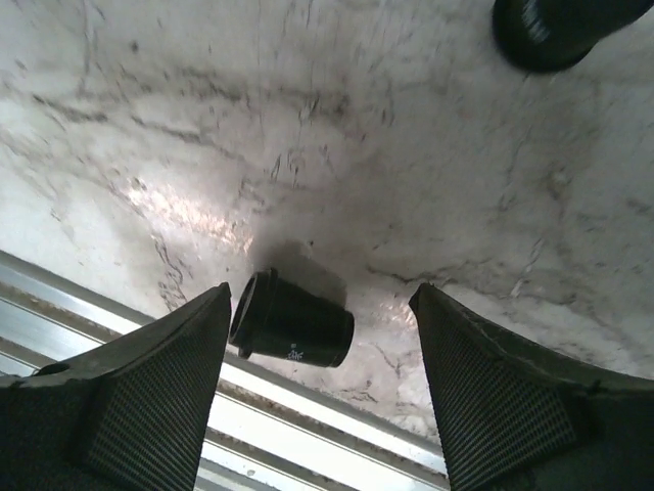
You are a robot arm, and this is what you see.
The distance of the metal rail at pixel x=249, y=420 from the point at x=358, y=316 is about 8 centimetres.
Checking the metal rail at pixel x=249, y=420 against the black capsule at pixel x=294, y=320, the one with less depth is the black capsule.
The distance from the camera to the point at x=322, y=263 comes out to 17 centimetres.
